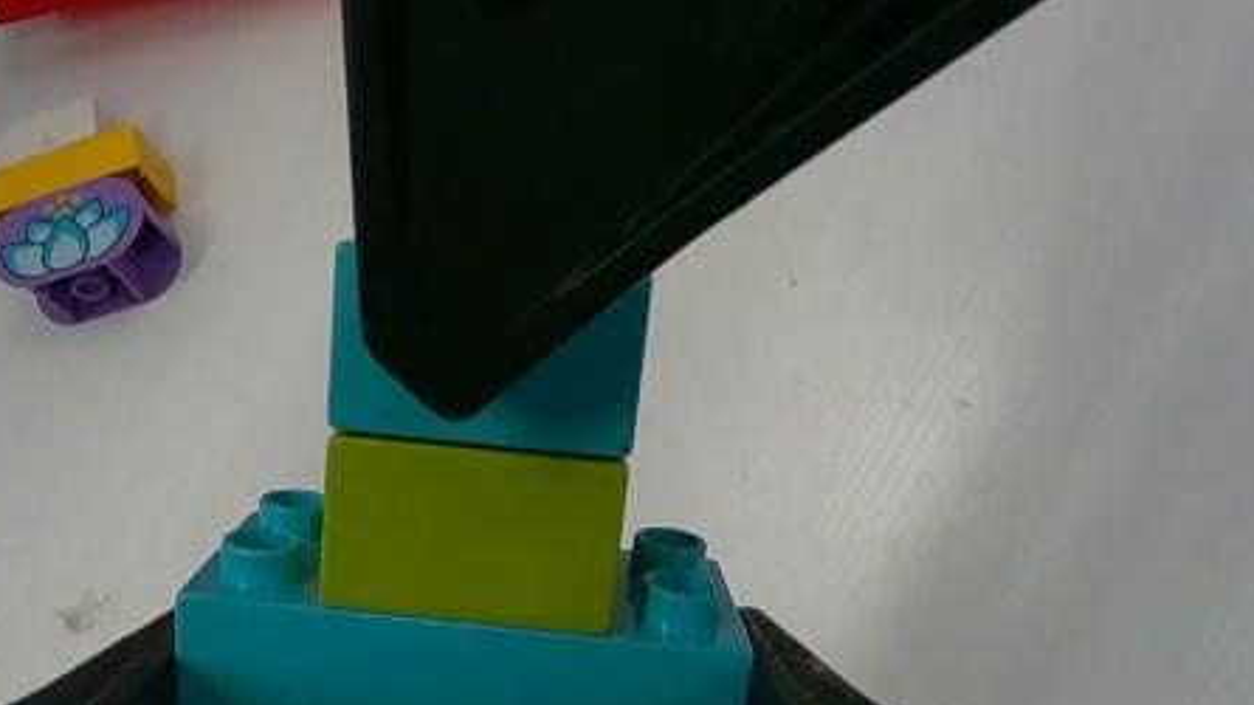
A curtain drawn sideways across the camera's view hides the lime green brick at x=452, y=534 sooner than the yellow brick at x=114, y=153. Was it drawn from the left or right?
right
If the lime green brick at x=452, y=534 were exchanged with the yellow brick at x=114, y=153, would the lime green brick at x=452, y=534 have to travel leftward in the camera's view?
yes
Cropping slivers off the image's lower edge, which object is lost sooner, the yellow brick at x=114, y=153 or the lime green brick at x=452, y=534?
the lime green brick
Suppose we store range-from-camera for the lime green brick at x=452, y=534 and the yellow brick at x=114, y=153. Which gets the minimum of the two ranges, the yellow brick at x=114, y=153 or the lime green brick at x=452, y=534?
the lime green brick
